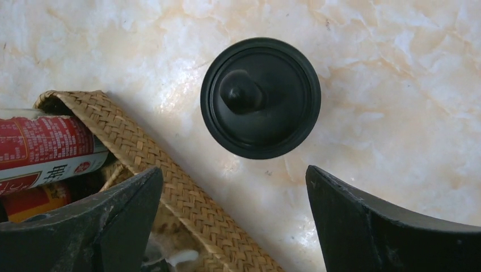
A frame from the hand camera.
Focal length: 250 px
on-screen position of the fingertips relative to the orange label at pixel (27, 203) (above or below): above
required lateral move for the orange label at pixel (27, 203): left
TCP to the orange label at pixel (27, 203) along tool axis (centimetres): 0.8
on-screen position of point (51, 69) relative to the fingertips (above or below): above
